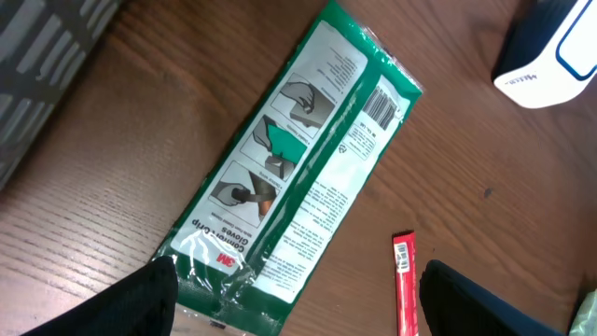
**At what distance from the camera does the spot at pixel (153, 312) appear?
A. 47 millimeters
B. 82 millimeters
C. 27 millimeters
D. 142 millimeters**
B. 82 millimeters

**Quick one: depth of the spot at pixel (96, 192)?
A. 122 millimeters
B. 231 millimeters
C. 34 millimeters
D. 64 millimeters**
B. 231 millimeters

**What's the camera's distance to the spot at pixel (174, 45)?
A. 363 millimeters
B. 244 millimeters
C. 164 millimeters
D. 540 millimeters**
B. 244 millimeters

